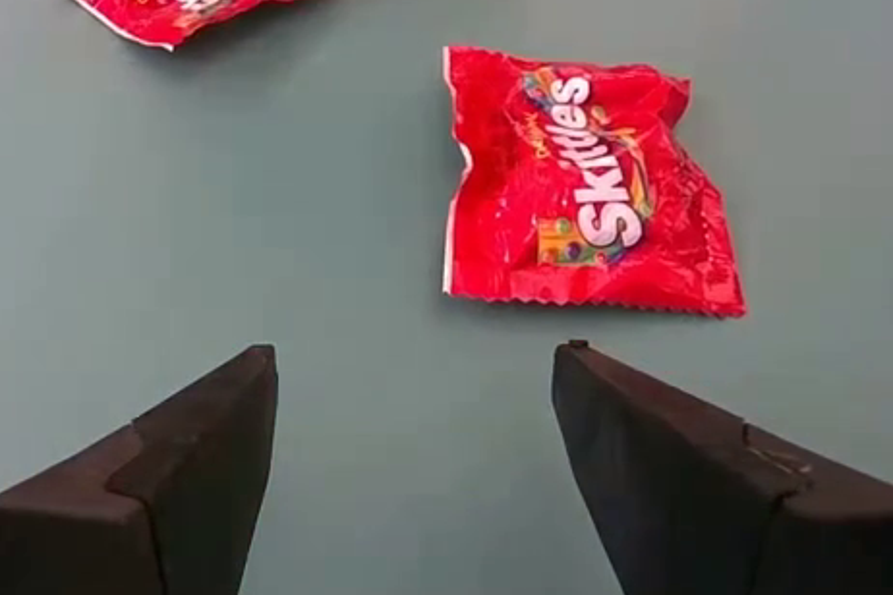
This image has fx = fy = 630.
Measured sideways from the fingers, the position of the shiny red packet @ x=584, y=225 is 0.041 m to the right.
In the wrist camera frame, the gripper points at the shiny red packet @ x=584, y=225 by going up.
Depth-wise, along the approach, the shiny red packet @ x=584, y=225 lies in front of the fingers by 0.042 m.
